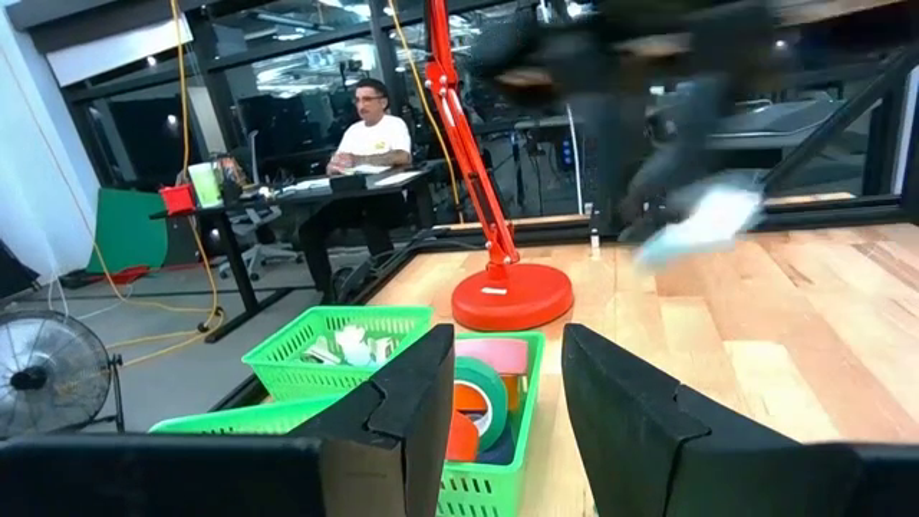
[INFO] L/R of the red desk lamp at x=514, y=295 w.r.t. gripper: Right.
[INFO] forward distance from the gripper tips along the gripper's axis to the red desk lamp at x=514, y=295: 40.2 centimeters.
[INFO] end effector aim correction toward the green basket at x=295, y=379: 16.4 centimeters left, then 18.7 centimeters down.
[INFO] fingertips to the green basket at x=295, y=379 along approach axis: 26.1 centimeters.
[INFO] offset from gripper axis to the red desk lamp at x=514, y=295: 4.8 centimeters right, then 16.6 centimeters down.
